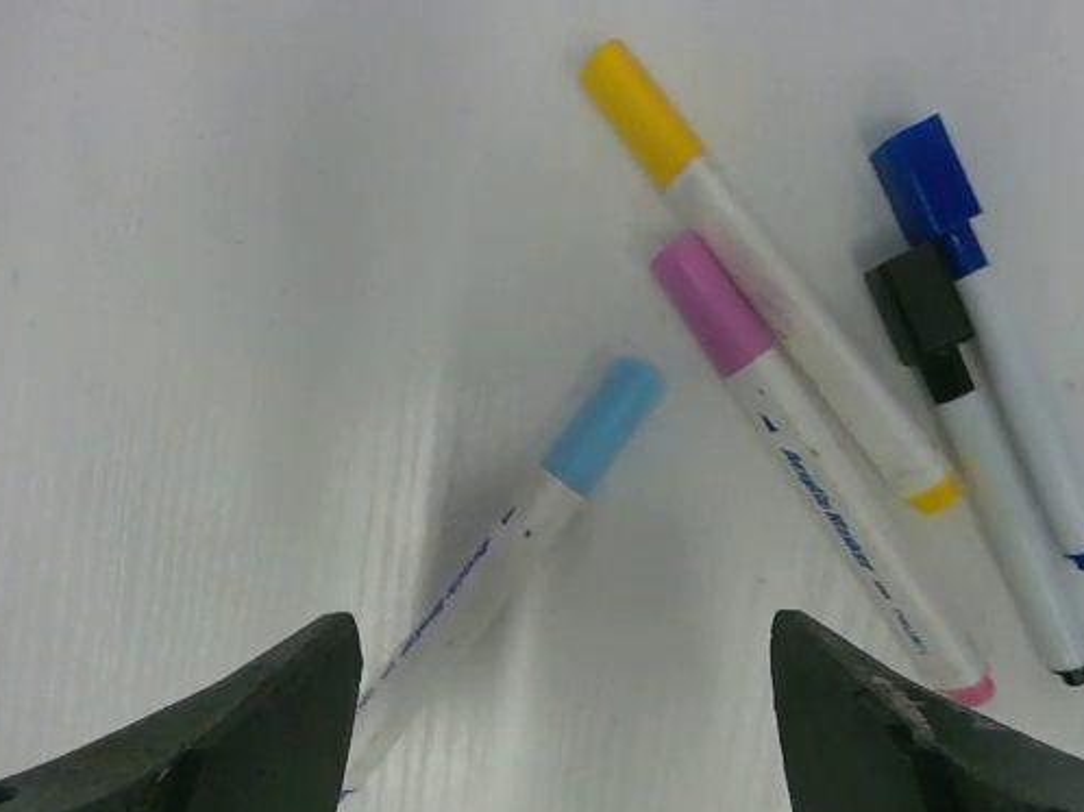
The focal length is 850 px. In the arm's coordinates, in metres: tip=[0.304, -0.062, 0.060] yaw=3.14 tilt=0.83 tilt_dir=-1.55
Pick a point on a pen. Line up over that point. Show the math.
Pen: pixel (782, 408)
Where the gripper would land: (568, 594)
Error right in the picture ≈ 0.046 m
Error up in the picture ≈ 0.041 m
Picture right, in the arm's axes = (cos(yaw), sin(yaw)) = (cos(3.14), sin(3.14)) = (-1.000, 0.002)
Picture up, in the arm's axes = (-sin(yaw), cos(yaw)) = (-0.002, -1.000)
Move = error right × picture right + error up × picture up = 0.046 × (-1.000, 0.002) + 0.041 × (-0.002, -1.000) = (-0.046, -0.041) m
New position = tip + move = (0.304, -0.062) + (-0.046, -0.041) = (0.258, -0.103) m
Distance to move = √((-0.046)² + (-0.041)²) = 0.062 m
Lined up before the move (within 0.02 m)? 0.062 ≥ 0.02, so no
